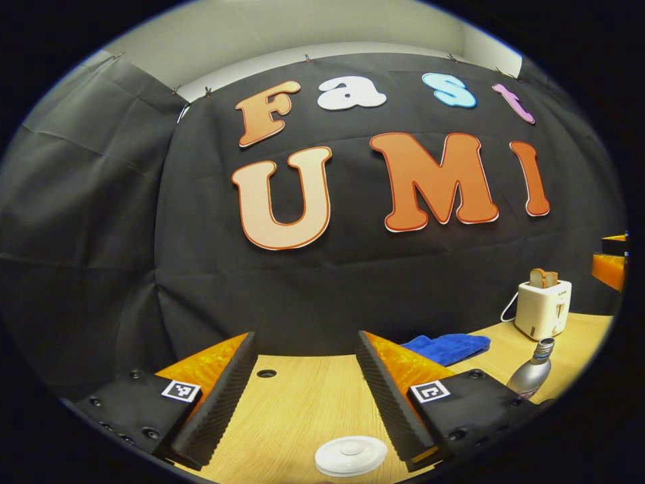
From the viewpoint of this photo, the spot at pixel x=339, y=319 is 58 cm away.
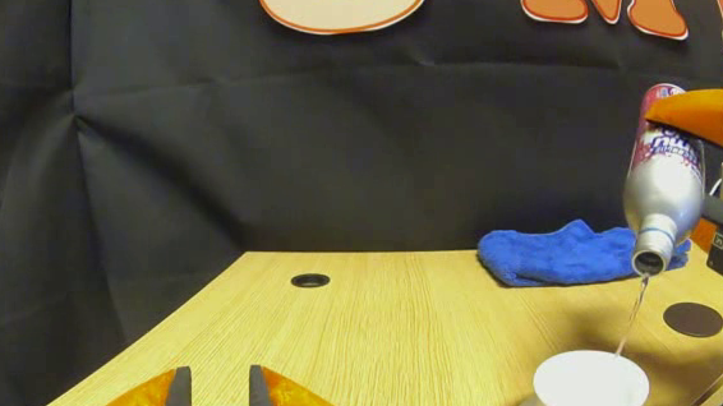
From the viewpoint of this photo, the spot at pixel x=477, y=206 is 66 cm away.
